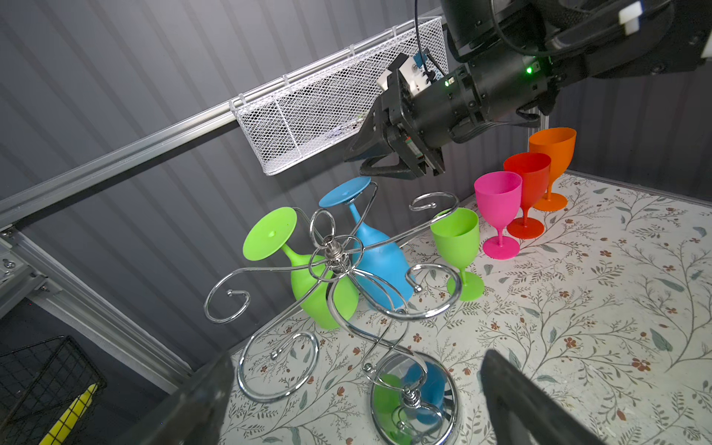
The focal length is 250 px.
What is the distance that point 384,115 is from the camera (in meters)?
0.258

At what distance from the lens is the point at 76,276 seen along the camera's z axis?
1.572 ft

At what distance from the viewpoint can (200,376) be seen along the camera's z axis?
7.8 cm

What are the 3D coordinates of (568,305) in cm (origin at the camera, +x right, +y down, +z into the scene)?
(37.5, 13.7, 44.1)

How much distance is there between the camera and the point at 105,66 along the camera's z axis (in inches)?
15.39

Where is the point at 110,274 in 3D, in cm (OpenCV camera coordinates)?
(-49.3, 9.6, 50.0)

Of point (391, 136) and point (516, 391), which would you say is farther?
point (391, 136)

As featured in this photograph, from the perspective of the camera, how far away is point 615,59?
0.162 m

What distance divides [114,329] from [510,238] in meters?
0.890

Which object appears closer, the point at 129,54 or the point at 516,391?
the point at 516,391

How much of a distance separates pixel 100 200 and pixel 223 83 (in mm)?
296

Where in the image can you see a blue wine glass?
(381, 262)

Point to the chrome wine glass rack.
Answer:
(334,254)

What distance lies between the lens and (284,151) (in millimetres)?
419

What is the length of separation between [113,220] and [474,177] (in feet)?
2.932

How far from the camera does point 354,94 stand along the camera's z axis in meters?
0.472

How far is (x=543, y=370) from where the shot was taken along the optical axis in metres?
0.386

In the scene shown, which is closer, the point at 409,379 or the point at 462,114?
the point at 462,114

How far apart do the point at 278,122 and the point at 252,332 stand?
541mm
